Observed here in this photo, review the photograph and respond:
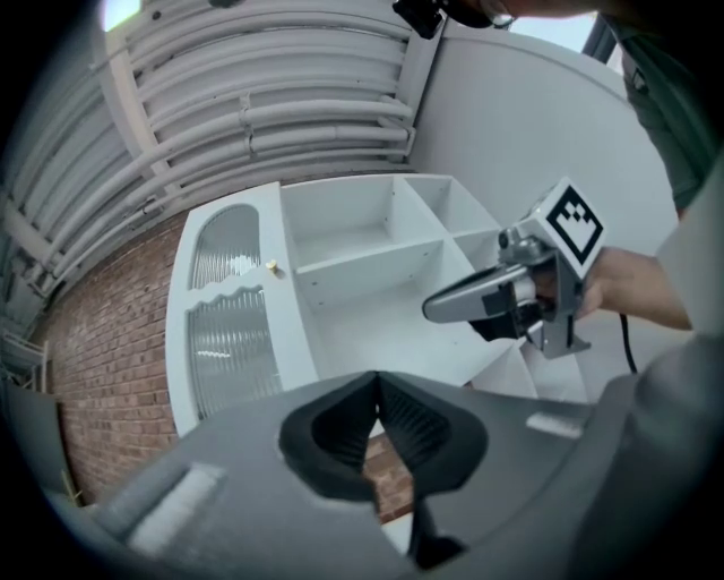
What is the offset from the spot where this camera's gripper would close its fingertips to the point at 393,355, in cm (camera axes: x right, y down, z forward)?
(7.5, 15.6, 39.6)

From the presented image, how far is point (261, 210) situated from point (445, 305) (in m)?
0.456

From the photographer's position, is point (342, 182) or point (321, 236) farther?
point (321, 236)

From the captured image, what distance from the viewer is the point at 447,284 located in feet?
1.574

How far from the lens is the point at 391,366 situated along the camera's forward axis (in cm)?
48.6

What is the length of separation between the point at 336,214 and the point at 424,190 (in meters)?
0.379

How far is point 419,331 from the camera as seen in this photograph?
553 millimetres

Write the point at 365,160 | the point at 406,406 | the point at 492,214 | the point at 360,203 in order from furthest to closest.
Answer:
1. the point at 365,160
2. the point at 492,214
3. the point at 360,203
4. the point at 406,406

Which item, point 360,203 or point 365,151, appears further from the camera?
point 365,151

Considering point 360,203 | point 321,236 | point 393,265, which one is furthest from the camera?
point 321,236

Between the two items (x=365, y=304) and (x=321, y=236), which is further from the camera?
(x=321, y=236)

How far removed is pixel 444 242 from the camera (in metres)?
0.442

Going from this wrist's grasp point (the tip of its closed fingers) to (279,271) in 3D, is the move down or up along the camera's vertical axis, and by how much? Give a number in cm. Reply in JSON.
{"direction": "up", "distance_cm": 8.4}

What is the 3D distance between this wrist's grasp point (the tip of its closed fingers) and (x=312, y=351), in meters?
0.199

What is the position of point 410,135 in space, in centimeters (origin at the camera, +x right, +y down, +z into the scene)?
(29.7, -103.2, 91.6)

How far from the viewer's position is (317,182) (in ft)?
1.573

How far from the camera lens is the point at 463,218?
64.9cm

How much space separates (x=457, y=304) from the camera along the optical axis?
0.151m

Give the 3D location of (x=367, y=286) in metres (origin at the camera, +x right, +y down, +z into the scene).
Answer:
(0.003, -0.004, 0.513)

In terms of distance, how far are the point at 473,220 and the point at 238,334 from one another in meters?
0.832

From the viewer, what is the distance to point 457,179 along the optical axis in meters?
0.902

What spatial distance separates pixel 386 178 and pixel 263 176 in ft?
2.849

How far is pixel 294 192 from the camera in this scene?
0.474m

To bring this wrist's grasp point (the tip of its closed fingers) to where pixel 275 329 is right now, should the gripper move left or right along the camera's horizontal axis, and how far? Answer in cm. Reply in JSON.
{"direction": "left", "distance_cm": 15.7}

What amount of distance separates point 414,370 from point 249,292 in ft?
1.592

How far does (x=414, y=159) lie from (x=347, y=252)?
1.134 meters

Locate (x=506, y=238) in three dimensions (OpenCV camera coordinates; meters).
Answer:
(0.160, -0.056, 0.159)
